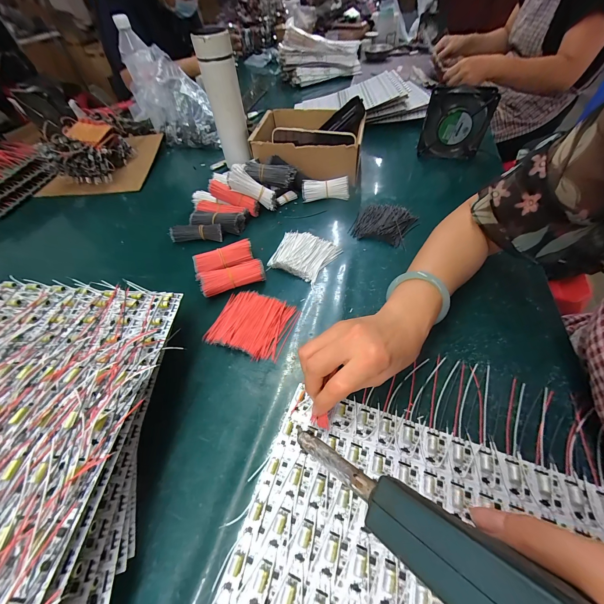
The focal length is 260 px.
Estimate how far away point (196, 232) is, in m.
0.451
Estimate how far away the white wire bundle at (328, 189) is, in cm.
51.0
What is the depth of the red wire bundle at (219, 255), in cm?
40.9
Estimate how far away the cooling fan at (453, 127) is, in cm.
55.4
